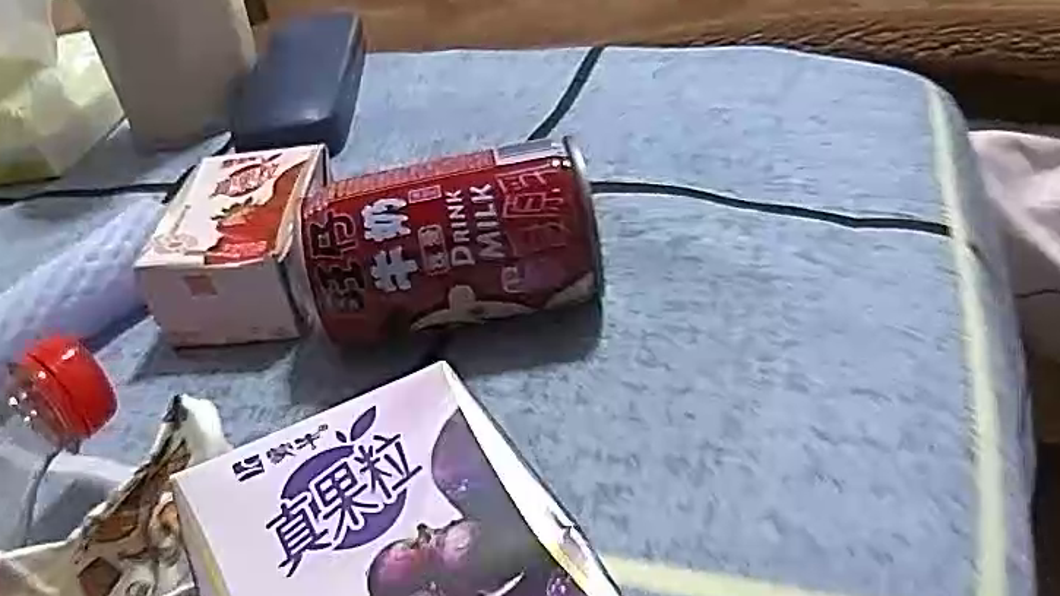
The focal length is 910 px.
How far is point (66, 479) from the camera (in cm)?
26.4
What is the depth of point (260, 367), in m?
0.284
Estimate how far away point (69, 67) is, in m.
0.439
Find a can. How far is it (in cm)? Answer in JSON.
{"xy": [486, 231], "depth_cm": 24.5}
